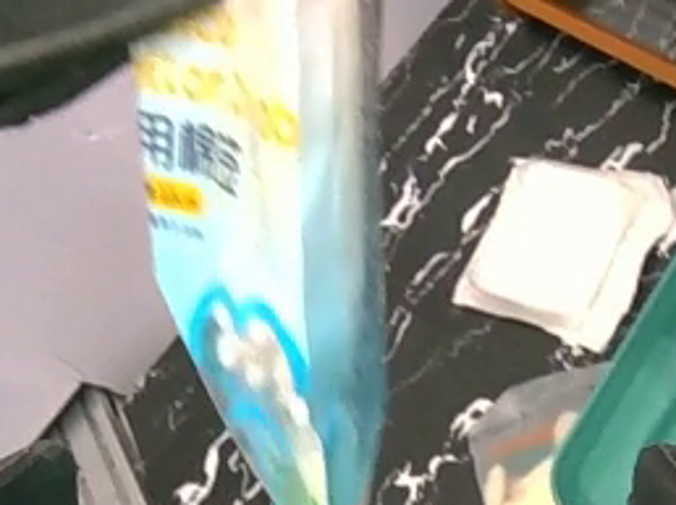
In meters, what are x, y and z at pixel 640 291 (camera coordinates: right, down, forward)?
(0.150, 0.020, 0.501)

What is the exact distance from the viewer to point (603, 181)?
53.2cm

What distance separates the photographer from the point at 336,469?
17.1cm

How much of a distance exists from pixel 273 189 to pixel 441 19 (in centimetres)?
54.8

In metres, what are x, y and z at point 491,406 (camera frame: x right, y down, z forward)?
(0.080, 0.081, 0.528)

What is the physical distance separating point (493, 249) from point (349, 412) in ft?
1.324

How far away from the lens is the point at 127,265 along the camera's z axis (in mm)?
742

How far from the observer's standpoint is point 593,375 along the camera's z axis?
49.0 centimetres

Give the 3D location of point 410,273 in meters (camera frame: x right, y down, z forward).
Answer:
(0.044, 0.013, 0.615)

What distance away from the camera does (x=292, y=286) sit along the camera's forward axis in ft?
0.543

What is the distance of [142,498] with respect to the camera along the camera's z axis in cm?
69.7

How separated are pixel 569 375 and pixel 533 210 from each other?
0.097 meters

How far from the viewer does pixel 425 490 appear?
1.771 ft

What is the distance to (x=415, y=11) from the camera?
2.343ft

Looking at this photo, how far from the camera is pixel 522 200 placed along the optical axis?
1.846 ft

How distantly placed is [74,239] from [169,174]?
53.5cm
